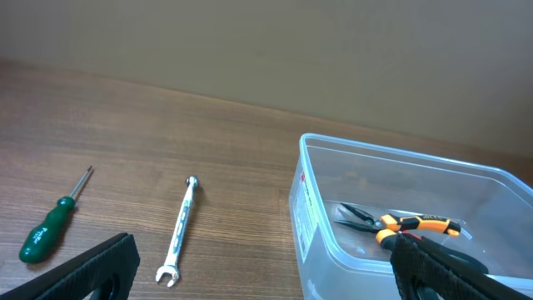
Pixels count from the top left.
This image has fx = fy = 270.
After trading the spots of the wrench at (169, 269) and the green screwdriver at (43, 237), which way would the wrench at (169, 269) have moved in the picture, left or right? left
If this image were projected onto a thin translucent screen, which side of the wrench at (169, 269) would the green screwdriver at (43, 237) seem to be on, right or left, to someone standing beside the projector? left
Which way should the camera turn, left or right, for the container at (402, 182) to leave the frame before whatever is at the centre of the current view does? left
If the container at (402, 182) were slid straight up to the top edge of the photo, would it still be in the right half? yes
